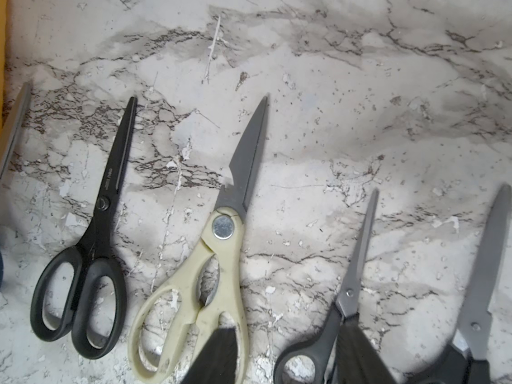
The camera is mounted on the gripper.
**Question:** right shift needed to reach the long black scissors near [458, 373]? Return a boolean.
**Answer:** True

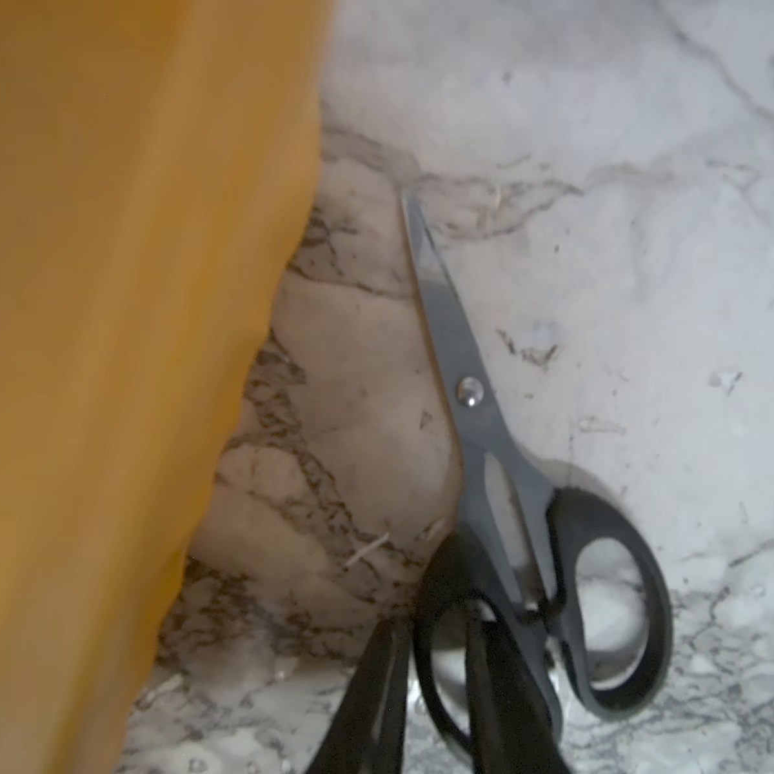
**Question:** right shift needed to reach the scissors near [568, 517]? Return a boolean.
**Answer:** True

